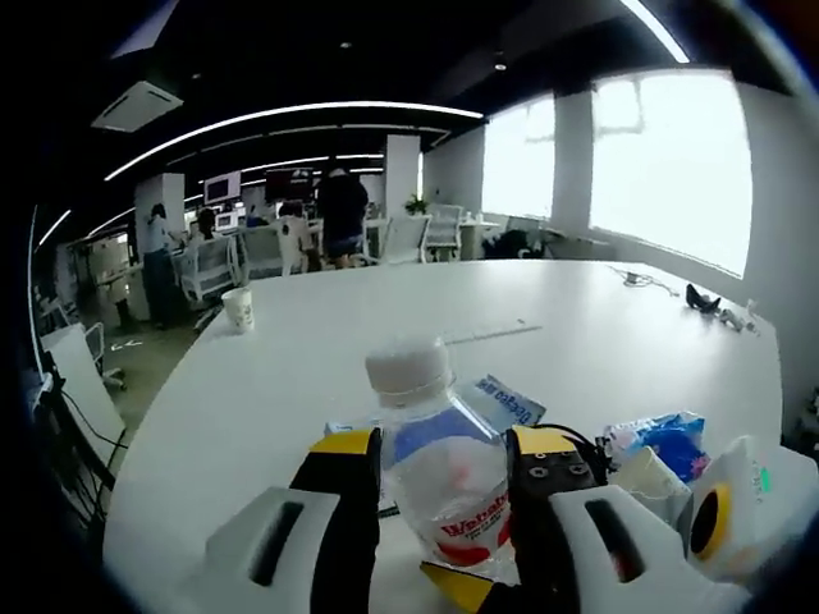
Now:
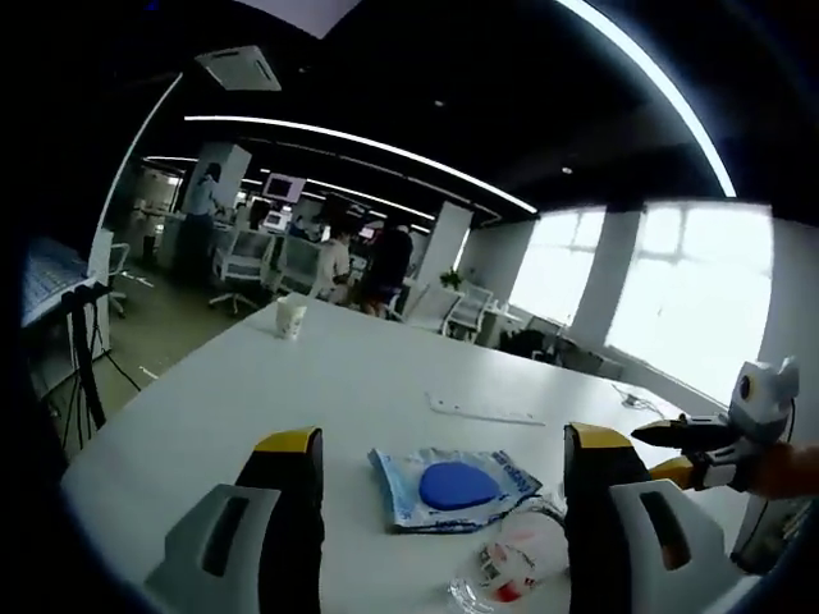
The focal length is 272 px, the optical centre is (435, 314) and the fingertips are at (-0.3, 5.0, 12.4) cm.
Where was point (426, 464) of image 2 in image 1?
[414, 418]
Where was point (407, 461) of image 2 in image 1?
[396, 420]
